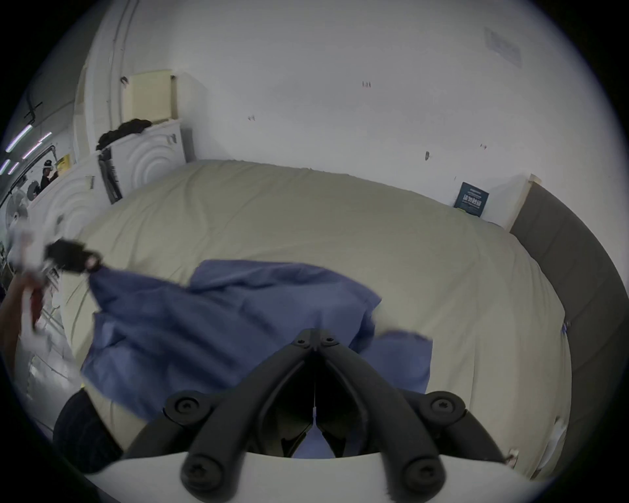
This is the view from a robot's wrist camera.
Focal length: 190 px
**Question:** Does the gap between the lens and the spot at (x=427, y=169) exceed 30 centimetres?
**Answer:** yes

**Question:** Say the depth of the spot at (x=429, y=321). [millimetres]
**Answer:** It's 276 millimetres away.

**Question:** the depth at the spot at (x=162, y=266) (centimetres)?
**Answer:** Roughly 33.0 centimetres from the viewpoint.

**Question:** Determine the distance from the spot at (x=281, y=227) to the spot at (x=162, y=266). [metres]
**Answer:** ~0.307 metres

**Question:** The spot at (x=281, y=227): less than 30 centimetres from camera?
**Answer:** no

